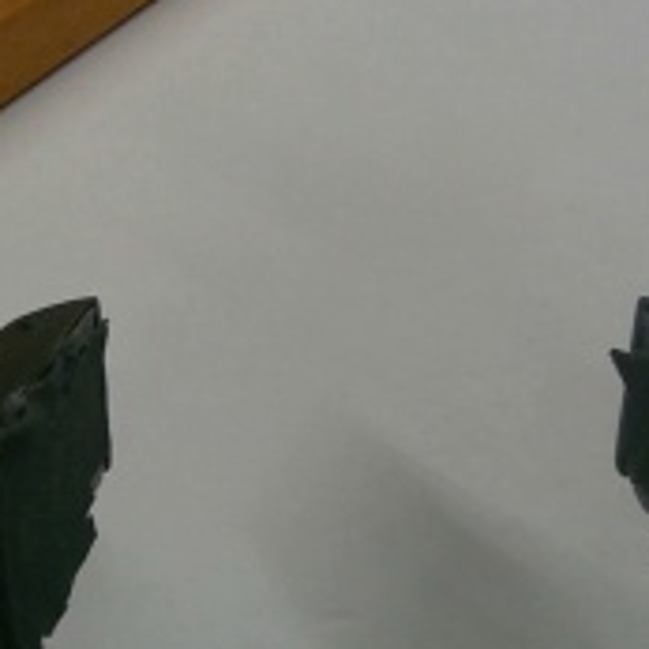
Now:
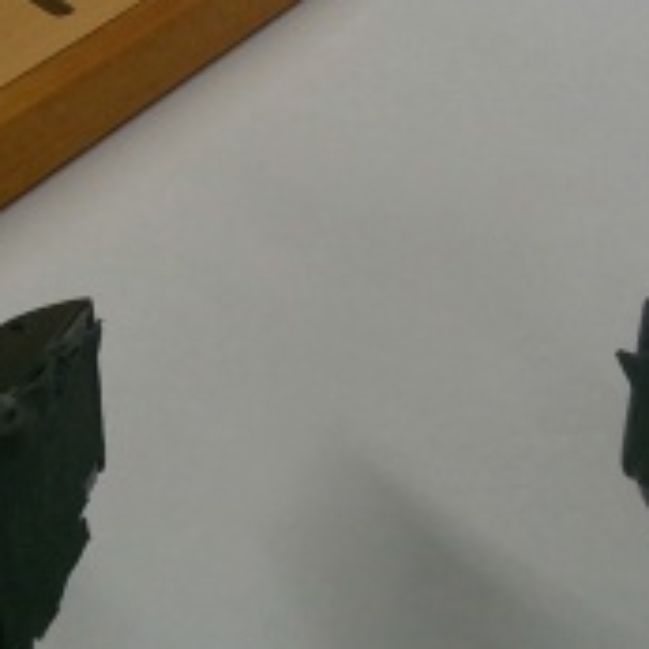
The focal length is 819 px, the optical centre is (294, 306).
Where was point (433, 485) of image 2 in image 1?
[342, 433]
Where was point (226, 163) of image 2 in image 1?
[145, 118]
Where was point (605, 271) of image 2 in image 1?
[525, 216]
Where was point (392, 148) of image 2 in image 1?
[313, 98]
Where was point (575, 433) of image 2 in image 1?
[488, 377]
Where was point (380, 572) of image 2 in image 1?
[286, 519]
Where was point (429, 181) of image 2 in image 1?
[350, 131]
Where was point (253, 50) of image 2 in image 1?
[175, 3]
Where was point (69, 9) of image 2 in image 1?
out of view
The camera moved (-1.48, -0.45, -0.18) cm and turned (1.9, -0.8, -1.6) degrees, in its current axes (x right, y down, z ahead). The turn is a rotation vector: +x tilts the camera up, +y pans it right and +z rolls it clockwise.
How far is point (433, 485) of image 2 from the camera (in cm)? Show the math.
Match in image 1: (342, 433)
Lens distortion: small
Without the rotation = (342, 433) rotated by (-1.9, 0.8, 1.6) degrees = (350, 463)
Disparity in x = 350 − 433 = -83 px
Pixels from centre = 350 − 294 = 56 px
Depth = (focal length × move right − pixels from centre × move ahead) ÷ disparity = (819 × (-1.48) − 56 × (-0.18)) ÷ (-83) = (-1212.12 − (-10.08)) ÷ (-83) = -1202.04 ÷ (-83) = 14.5 cm
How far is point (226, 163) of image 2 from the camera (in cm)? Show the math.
Match in image 1: (145, 118)
Lens distortion: small
Without the rotation = (145, 118) rotated by (-1.9, 0.8, 1.6) degrees = (163, 143)
Disparity in x = 163 − 226 = -63 px
Pixels from centre = 163 − 294 = -131 px
Depth = (focal length × move right − pixels from centre × move ahead) ÷ disparity = (819 × (-1.48) − (-131) × (-0.18)) ÷ (-63) = (-1212.12 − 23.58) ÷ (-63) = -1235.7 ÷ (-63) = 19.6 cm
